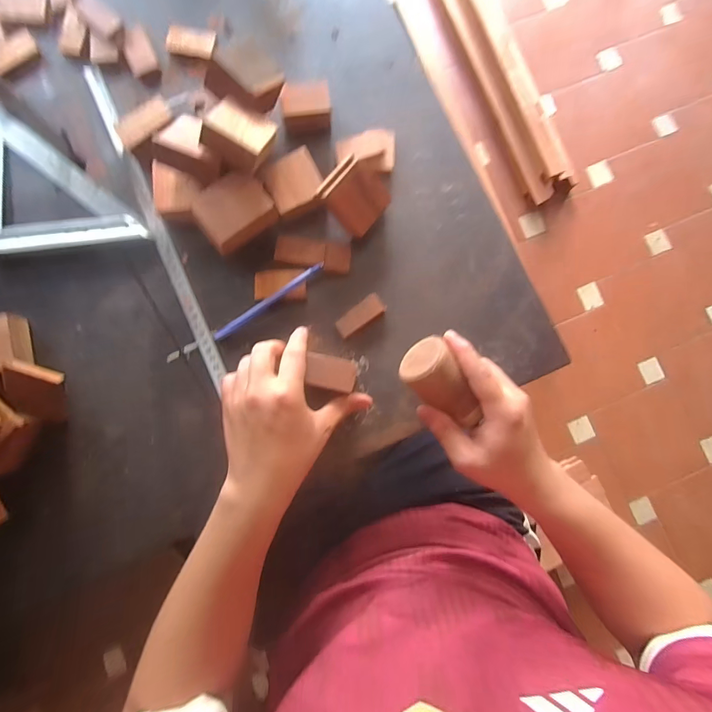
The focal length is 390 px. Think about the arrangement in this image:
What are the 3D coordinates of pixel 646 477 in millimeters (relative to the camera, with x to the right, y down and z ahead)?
(979, 411, 1303)

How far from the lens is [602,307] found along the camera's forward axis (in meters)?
1.301

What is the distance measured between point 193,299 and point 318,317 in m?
0.139

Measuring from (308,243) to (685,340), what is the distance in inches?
58.67

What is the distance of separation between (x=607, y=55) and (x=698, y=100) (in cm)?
36.0

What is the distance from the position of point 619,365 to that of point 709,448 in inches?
15.63

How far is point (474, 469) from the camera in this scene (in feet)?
1.090

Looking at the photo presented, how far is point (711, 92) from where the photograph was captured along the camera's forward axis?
1.387 meters

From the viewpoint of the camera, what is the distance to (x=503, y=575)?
0.409 metres

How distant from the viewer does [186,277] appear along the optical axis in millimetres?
429

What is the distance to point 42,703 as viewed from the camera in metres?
1.128

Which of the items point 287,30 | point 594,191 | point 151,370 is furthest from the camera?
point 594,191

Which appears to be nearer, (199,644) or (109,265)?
(199,644)

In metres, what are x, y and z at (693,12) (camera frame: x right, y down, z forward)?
(1.263, -1.288, 1.445)

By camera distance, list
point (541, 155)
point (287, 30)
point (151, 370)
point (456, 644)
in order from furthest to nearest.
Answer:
point (541, 155), point (287, 30), point (151, 370), point (456, 644)

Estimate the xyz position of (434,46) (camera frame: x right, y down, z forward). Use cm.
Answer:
(29.4, -116.0, 144.8)

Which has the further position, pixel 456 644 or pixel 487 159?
pixel 487 159

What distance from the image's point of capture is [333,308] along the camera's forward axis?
0.430 meters

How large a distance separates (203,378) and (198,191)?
189 mm

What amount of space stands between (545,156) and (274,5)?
1.074 m

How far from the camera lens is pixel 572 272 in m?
1.296

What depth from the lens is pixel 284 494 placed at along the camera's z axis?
32.4 cm

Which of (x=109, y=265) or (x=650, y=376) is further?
(x=650, y=376)
